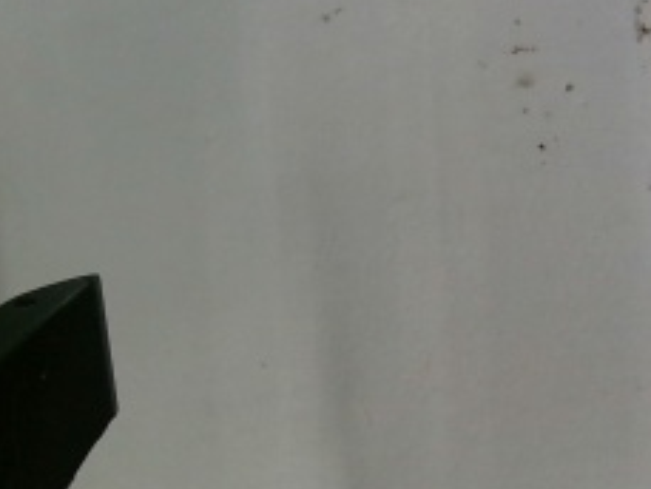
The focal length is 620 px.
- pixel (x=476, y=277) observed depth (centimetres): 21
- distance between pixel (x=100, y=149) and pixel (x=1, y=123) (centimetres): 3
- pixel (x=598, y=194) depth from viewpoint (centimetres): 20
- pixel (x=226, y=245) depth value (centimetres): 21
- sensor-to-pixel (x=140, y=237) distance (centimetres): 21
- pixel (x=120, y=149) camera distance (centimetres): 21
